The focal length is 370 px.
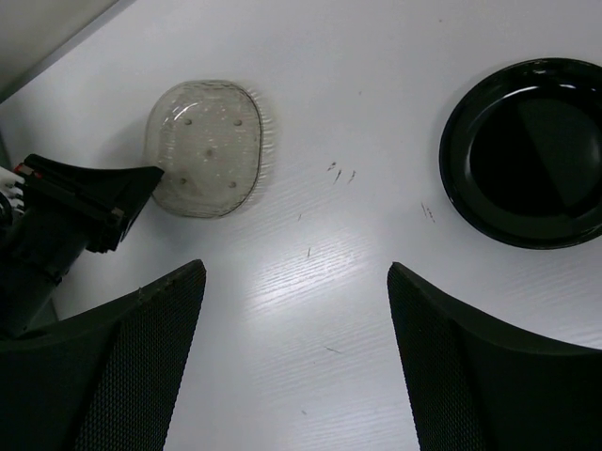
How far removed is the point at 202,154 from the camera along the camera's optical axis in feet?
1.315

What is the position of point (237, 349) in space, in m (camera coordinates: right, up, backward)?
(-0.075, -0.134, -0.386)

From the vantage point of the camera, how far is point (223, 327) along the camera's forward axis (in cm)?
39.2

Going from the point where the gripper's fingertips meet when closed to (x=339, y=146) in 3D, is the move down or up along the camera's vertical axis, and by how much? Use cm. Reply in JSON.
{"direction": "up", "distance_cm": 9.3}

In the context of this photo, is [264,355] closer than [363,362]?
No

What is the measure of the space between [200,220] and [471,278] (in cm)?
27.6

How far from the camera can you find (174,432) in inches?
16.16

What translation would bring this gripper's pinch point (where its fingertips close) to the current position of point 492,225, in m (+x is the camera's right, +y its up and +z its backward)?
(0.154, 0.017, -0.147)

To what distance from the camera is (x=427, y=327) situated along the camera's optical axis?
0.326 ft

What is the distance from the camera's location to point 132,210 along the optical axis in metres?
0.343

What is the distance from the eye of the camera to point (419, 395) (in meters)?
0.108

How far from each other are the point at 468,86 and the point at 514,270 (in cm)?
16.2

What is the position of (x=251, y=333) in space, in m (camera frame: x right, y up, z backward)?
(-0.060, -0.114, -0.381)

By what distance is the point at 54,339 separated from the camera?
7.0 centimetres

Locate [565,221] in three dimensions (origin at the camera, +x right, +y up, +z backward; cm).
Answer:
(19.9, 0.1, -28.3)

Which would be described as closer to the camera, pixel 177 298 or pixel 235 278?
pixel 177 298

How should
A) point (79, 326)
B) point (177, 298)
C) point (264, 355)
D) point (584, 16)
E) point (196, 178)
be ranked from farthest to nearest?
point (196, 178) → point (264, 355) → point (584, 16) → point (177, 298) → point (79, 326)

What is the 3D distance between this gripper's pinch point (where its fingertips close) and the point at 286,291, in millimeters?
227

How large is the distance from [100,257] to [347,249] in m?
0.305

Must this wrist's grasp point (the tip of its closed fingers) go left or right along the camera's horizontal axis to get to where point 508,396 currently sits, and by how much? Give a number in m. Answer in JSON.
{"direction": "right", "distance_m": 0.038}

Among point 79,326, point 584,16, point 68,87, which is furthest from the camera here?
point 68,87

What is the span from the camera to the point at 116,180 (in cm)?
33.8

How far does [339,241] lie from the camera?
0.354 m

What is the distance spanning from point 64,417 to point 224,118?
36.1cm

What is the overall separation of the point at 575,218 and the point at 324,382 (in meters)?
0.260

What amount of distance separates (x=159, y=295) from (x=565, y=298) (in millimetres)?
316

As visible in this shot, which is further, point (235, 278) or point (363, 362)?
point (235, 278)
